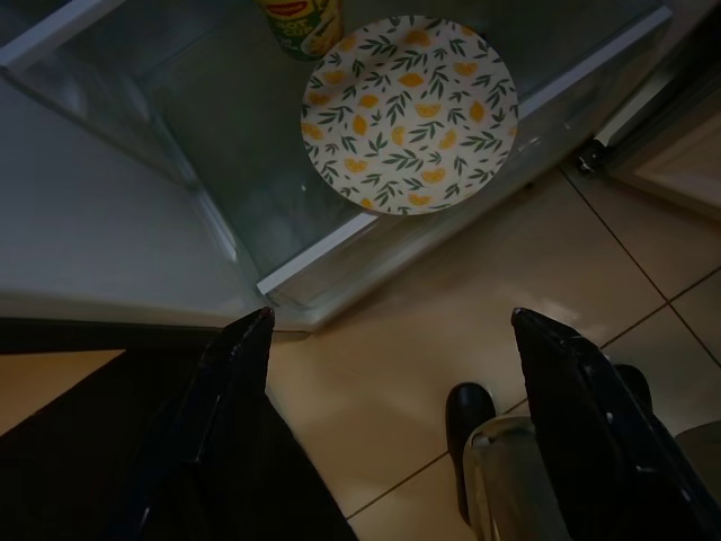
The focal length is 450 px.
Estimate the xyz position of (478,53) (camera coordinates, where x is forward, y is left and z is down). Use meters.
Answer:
(0.289, -0.078, -0.140)

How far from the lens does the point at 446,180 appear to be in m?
0.280

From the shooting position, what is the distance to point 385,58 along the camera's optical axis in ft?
0.972

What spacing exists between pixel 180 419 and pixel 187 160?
11.15 inches

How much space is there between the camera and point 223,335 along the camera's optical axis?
0.305 feet

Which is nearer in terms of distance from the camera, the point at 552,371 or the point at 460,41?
the point at 552,371

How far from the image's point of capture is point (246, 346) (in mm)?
89

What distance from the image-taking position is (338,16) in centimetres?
27.7

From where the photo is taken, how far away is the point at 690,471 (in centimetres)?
6.3

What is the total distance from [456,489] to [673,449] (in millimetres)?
529

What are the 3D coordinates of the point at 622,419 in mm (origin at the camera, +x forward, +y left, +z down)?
(70, -41, 23)

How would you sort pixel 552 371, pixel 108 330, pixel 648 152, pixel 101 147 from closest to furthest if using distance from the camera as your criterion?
pixel 552 371, pixel 108 330, pixel 101 147, pixel 648 152

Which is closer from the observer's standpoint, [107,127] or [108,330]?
[108,330]

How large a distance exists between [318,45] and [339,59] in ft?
0.055

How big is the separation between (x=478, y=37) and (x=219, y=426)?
0.973ft

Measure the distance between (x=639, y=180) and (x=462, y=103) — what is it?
29.4cm

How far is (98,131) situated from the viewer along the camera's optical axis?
213mm

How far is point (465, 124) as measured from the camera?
285mm

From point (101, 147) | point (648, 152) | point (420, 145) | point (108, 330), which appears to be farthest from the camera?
point (648, 152)

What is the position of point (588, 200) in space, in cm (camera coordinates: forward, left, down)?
(54.3, -28.0, -8.7)

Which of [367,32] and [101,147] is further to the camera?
[367,32]

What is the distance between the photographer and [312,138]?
0.289m
